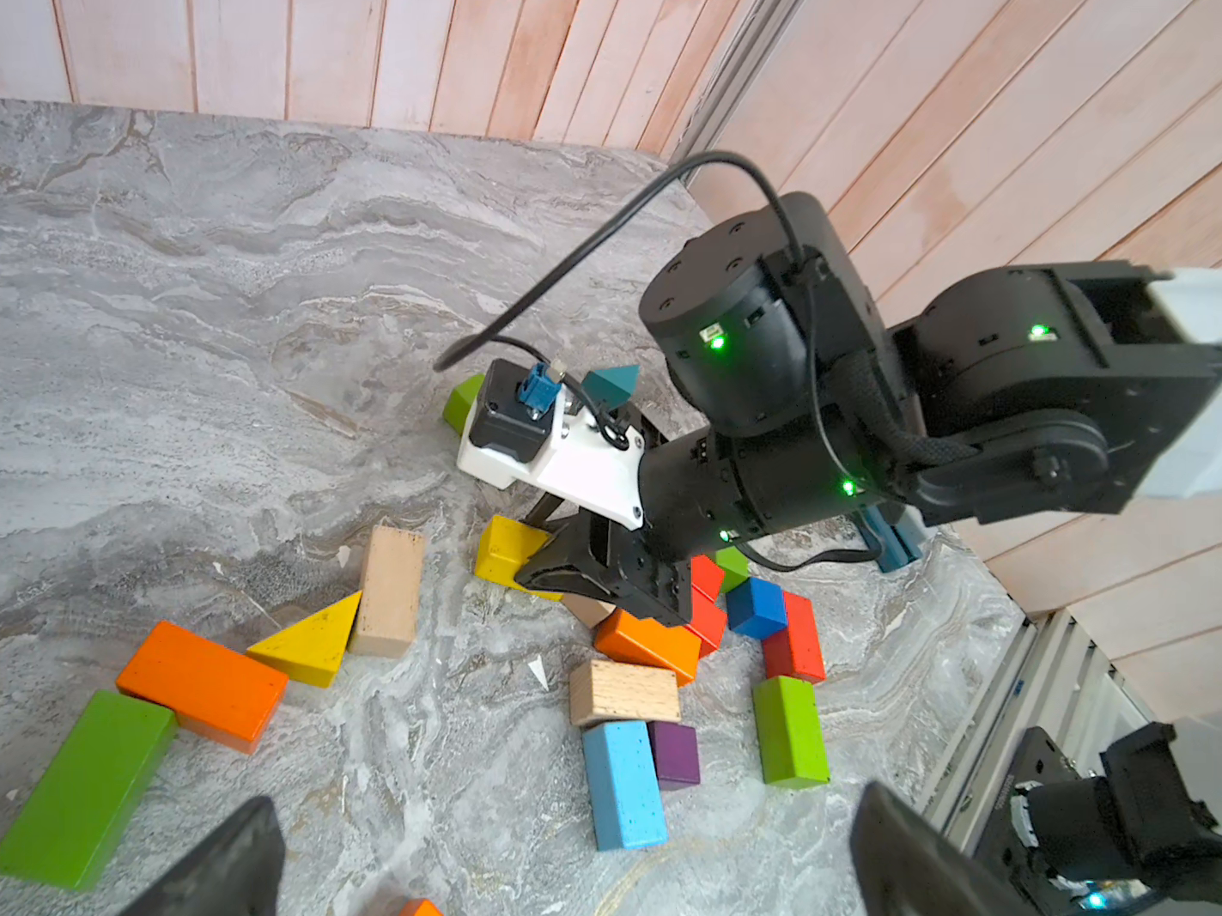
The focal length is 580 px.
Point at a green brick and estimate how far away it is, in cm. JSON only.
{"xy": [57, 846], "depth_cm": 20.4}
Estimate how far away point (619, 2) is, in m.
0.589
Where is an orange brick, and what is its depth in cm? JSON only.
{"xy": [223, 693], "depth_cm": 24.7}
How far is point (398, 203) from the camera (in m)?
0.495
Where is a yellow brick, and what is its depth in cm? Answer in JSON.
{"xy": [303, 650], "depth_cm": 26.8}
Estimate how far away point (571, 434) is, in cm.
26.8
